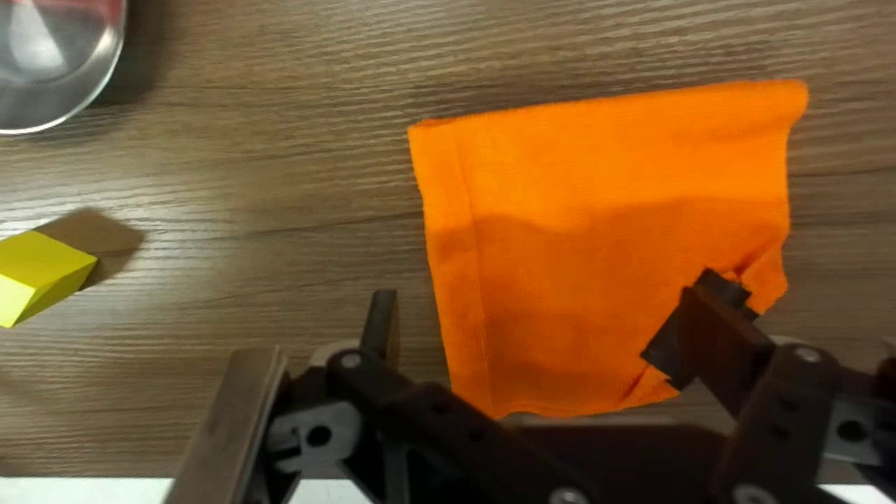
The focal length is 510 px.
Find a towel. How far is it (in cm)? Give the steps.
Pixel: (598, 197)
Edge pixels: (432, 275), (786, 233)
Span in the image = sqrt((786 - 432)**2 + (275 - 233)**2) = 356 px
True span ~ 15.1 cm
Distance = focal length * true span / span in the image = 510 * 15.1 / 356 = 21.6 cm
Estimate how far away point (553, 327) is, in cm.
23.8
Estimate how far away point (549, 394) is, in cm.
25.2
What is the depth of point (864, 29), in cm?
19.9
